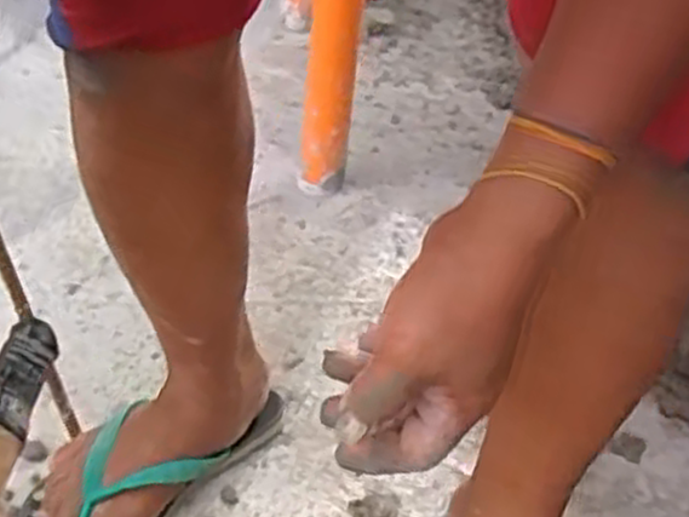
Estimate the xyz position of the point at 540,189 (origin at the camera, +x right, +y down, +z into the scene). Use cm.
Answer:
(8.4, -2.9, 40.4)

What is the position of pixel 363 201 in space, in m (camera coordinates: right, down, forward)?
(0.024, -0.070, 1.163)

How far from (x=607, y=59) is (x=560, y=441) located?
291 millimetres

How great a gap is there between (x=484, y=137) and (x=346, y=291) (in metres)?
0.428

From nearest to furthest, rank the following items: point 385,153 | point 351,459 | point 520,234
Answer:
point 520,234, point 351,459, point 385,153

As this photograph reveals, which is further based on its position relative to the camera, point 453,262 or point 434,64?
point 434,64

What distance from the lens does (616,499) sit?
2.674 ft

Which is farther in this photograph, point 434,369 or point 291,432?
point 291,432

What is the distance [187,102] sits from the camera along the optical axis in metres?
0.562

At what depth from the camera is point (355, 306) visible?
39.00 inches

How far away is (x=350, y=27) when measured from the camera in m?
1.032

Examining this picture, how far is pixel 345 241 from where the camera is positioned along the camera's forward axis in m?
1.085

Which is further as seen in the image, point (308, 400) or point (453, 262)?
point (308, 400)

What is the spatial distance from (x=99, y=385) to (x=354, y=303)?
0.275 metres

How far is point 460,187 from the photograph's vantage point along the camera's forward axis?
1227 mm

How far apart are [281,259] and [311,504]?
12.98 inches

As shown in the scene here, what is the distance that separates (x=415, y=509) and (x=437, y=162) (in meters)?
0.593

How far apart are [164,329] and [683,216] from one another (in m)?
0.385

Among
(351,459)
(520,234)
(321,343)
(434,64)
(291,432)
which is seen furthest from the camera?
(434,64)

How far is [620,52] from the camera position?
0.378 meters

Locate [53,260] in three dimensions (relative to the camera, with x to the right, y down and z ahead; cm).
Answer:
(-31.3, 0.3, 100.8)

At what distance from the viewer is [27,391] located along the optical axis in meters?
0.495

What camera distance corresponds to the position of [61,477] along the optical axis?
738mm
